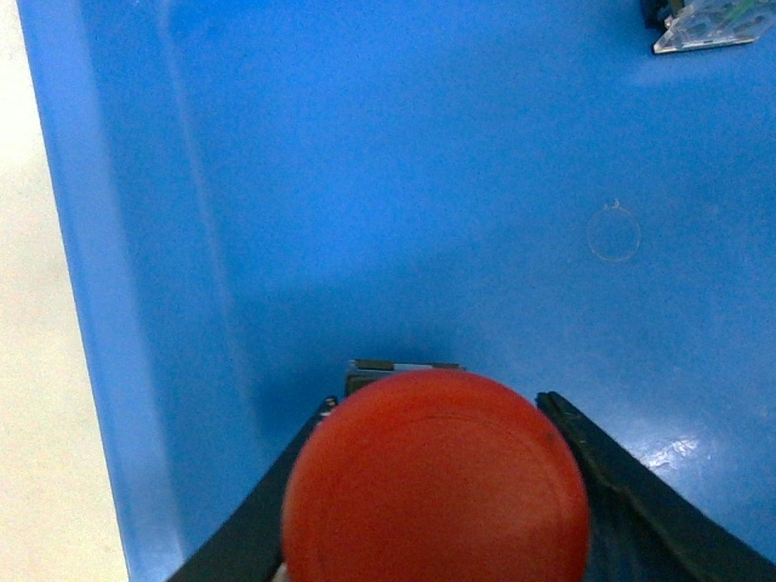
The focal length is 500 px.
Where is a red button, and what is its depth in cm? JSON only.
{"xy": [434, 478], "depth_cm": 6.4}
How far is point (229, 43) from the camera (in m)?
0.145
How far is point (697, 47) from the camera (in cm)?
15.1
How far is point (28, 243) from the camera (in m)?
0.140
